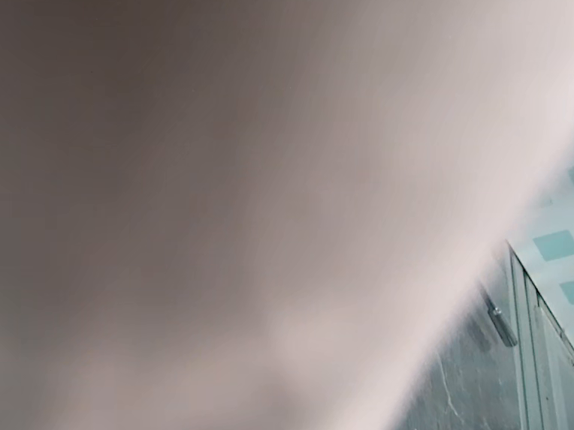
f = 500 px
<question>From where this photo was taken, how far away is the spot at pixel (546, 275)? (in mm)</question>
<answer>588 millimetres</answer>
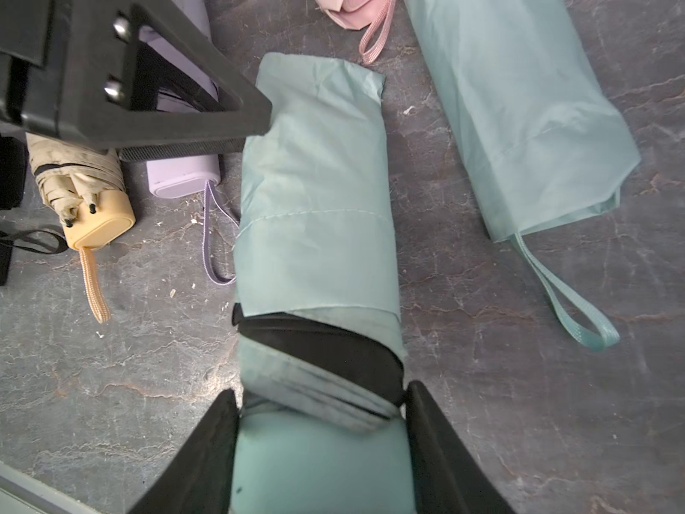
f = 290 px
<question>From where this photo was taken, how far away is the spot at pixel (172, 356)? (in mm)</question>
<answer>209 millimetres</answer>
